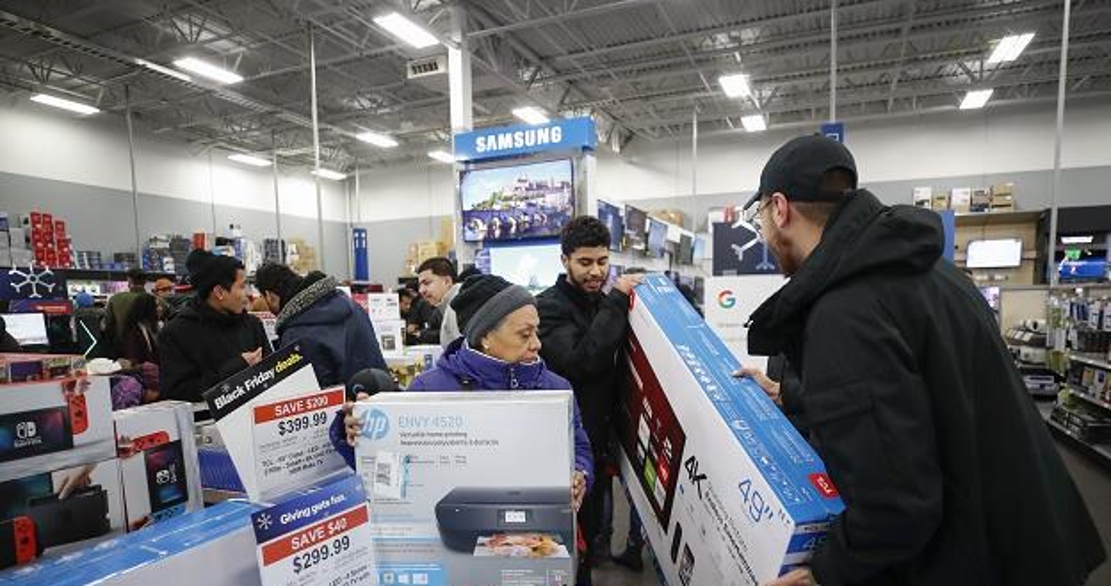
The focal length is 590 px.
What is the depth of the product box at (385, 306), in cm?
556.2
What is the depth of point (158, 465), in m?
1.471
